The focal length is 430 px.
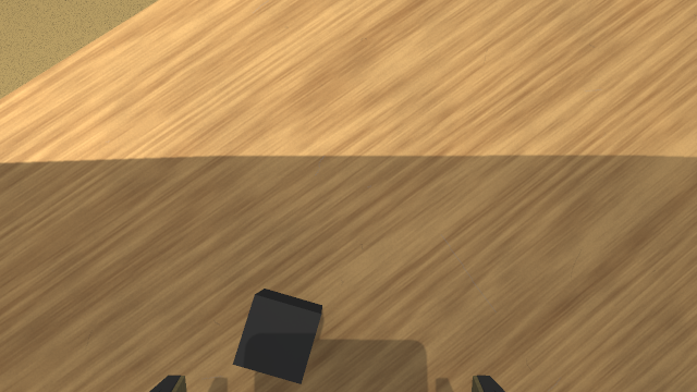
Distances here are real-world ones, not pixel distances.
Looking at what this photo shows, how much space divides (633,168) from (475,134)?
3.10 inches

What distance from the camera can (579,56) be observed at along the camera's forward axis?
0.708ft

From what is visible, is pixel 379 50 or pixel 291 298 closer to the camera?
pixel 291 298

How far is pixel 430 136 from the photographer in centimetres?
20.7

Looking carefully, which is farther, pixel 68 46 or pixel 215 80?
pixel 68 46

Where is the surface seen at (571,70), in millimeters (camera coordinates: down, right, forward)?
(-62, 110, 215)

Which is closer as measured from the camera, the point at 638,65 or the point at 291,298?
the point at 291,298

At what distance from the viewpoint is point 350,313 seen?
0.639 ft

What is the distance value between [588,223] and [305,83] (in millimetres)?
150

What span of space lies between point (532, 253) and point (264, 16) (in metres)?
0.170

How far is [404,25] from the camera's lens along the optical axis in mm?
213

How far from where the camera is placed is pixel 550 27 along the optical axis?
217mm

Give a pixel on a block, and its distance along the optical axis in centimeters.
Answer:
[279, 335], 16.6 centimeters

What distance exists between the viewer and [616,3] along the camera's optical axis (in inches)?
8.68

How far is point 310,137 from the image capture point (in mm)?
204

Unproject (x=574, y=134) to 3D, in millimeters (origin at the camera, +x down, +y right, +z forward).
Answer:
(-30, 110, 211)

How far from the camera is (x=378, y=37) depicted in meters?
0.212

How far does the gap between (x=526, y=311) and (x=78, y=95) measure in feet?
0.754
